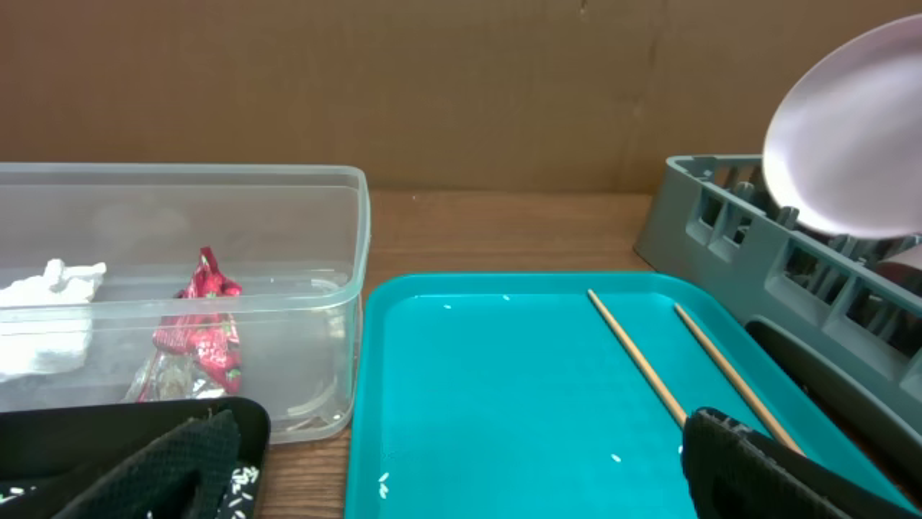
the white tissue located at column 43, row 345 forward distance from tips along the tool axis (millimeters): 107
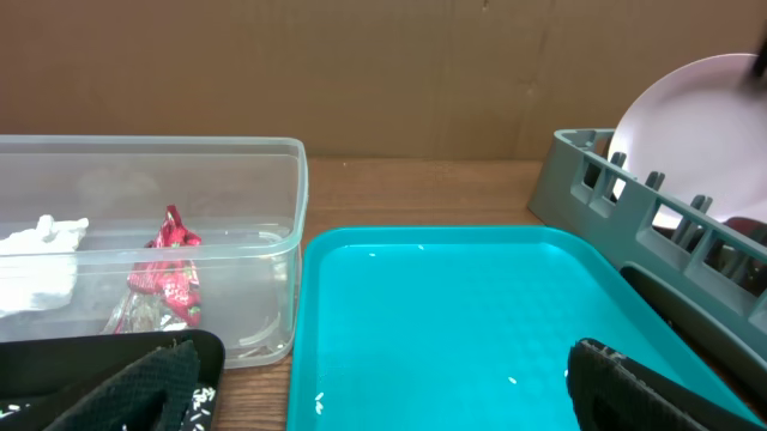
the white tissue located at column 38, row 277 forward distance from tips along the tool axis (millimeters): 105
